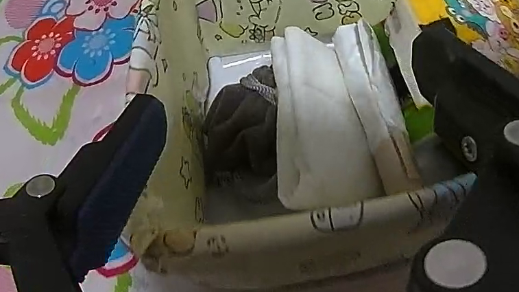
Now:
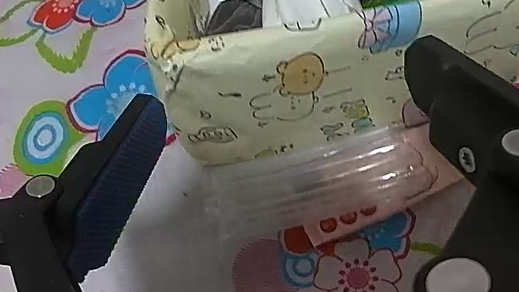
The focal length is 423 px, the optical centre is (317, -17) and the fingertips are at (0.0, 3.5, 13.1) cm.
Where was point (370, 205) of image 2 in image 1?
out of view
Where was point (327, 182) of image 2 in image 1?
out of view
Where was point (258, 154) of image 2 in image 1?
[270, 286]
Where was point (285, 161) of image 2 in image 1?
out of view
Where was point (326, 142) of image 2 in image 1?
[349, 279]
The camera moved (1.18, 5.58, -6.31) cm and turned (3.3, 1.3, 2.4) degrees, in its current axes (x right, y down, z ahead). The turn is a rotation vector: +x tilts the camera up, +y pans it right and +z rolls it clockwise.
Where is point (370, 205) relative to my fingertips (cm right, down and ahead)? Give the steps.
Match in image 1: out of view, so can't triangulate
Estimated depth ≈ 18.9 cm
Right of the camera ≈ 2.6 cm
Down from the camera ≈ 11.0 cm
Offset = (right, down, depth) - fingertips = (2.6, 11.0, 18.9) - (0.0, 3.5, 13.1) = (2.6, 7.5, 5.8) cm
Is that point where the fingertips would close? no
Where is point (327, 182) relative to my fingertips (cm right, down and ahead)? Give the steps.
Match in image 1: out of view, so can't triangulate
Estimated depth ≈ 20.2 cm
Right of the camera ≈ 0.5 cm
Down from the camera ≈ 10.3 cm
Offset = (right, down, depth) - fingertips = (0.5, 10.3, 20.2) - (0.0, 3.5, 13.1) = (0.5, 6.8, 7.1) cm
Is that point where the fingertips would close? no
